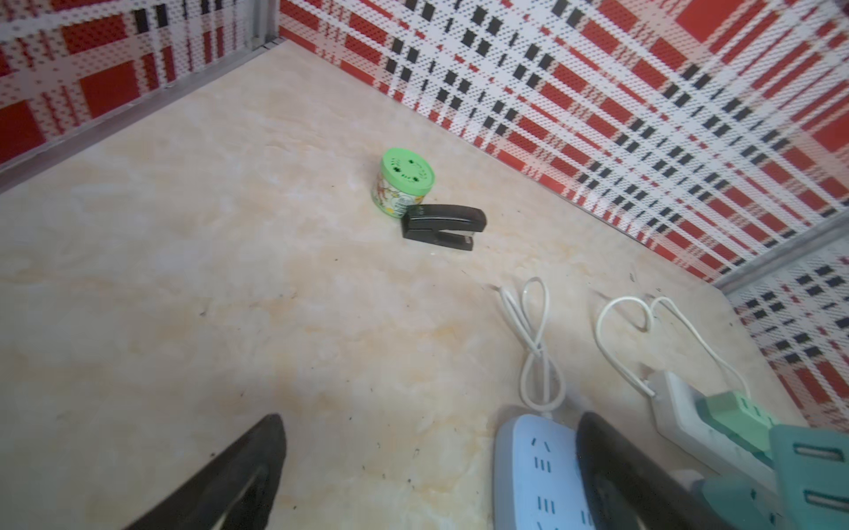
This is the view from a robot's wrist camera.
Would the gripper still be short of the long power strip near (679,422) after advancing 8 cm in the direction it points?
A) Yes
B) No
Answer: A
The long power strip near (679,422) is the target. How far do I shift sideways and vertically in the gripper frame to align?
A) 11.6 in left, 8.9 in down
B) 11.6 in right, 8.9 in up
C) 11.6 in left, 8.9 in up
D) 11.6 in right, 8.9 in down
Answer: D
